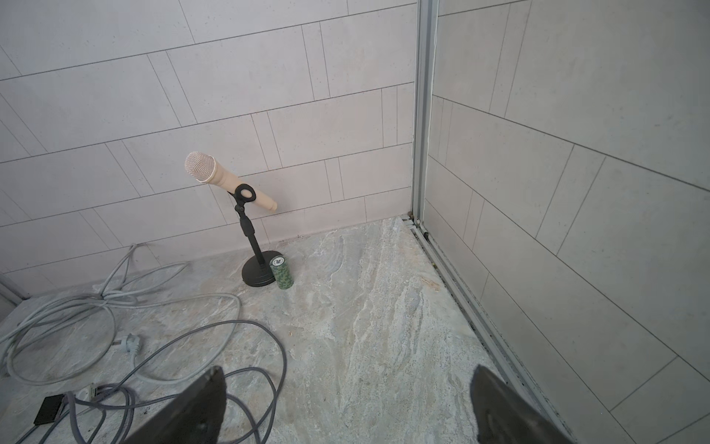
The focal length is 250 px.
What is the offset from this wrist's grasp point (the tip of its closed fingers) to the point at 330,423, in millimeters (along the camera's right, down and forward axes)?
(-20, 210, 275)

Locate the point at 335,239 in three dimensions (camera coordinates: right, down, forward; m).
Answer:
(-0.025, 0.012, 0.692)

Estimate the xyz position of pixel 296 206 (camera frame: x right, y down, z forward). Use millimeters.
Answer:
(-138, -78, 715)

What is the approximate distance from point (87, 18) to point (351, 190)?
597 millimetres

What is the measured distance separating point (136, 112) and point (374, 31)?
0.528 m

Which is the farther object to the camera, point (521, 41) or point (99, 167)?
point (99, 167)

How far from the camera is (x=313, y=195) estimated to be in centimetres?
70.6

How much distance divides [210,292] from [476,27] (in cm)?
71.0

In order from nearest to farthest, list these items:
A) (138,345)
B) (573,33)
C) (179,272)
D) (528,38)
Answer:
(573,33) → (528,38) → (138,345) → (179,272)

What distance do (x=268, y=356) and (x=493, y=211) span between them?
0.465 meters

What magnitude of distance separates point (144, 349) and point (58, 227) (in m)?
0.406

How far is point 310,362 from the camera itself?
0.444 m

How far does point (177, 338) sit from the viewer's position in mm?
489

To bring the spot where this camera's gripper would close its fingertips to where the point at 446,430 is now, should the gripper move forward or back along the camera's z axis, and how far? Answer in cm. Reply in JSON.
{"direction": "forward", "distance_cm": 24.8}

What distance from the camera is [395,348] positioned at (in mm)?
441

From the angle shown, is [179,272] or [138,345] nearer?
[138,345]

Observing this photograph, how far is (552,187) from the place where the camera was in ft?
0.992

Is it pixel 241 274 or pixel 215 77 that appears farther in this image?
pixel 241 274

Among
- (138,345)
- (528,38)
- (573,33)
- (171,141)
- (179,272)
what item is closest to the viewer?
(573,33)

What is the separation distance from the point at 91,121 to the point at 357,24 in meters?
0.588

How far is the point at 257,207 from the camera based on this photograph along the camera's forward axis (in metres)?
0.694

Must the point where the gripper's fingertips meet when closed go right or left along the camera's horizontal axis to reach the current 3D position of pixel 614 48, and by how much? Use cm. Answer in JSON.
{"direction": "right", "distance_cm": 23.7}

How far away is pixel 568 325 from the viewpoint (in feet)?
1.036

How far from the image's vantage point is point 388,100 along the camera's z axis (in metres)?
0.599

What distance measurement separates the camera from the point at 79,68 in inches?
18.64

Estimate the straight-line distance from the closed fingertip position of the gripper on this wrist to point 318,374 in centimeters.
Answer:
37.5

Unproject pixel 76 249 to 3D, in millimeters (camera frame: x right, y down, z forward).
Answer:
(-713, 33, 662)
